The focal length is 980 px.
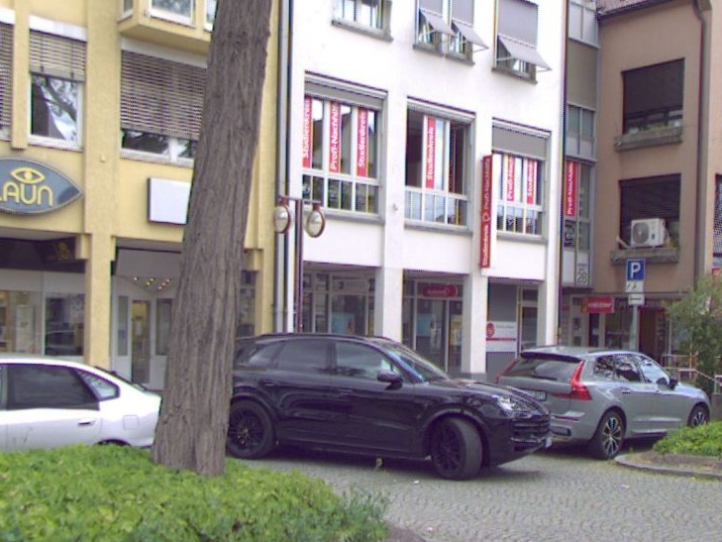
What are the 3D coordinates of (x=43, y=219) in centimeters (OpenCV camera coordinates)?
(-577, -89, 1788)

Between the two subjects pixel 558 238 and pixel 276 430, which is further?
pixel 558 238

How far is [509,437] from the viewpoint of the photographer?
12.0m

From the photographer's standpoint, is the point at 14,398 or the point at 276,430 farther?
the point at 276,430

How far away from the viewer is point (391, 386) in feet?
40.7

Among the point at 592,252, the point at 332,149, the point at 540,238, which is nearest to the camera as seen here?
the point at 332,149

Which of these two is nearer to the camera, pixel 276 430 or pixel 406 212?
pixel 276 430

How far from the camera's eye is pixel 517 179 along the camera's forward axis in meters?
27.0

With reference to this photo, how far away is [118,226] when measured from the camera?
18786mm

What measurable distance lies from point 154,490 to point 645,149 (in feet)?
87.1

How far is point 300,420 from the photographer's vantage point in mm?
12874

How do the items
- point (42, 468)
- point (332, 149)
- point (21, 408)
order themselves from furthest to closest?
point (332, 149) → point (21, 408) → point (42, 468)

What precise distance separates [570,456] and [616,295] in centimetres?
1973

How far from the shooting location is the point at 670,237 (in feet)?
96.1

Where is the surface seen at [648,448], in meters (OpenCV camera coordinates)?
(4.68, 2.79, 15.92)

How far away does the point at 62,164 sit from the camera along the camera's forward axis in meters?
18.2

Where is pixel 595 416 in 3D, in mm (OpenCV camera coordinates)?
(3522, 2101, 14676)

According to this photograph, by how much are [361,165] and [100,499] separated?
59.2 ft

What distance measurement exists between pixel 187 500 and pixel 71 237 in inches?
549

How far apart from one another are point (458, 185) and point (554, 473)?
1467cm

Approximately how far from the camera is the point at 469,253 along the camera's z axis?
2549cm

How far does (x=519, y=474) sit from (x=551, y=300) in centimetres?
1569

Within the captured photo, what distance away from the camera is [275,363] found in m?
13.2
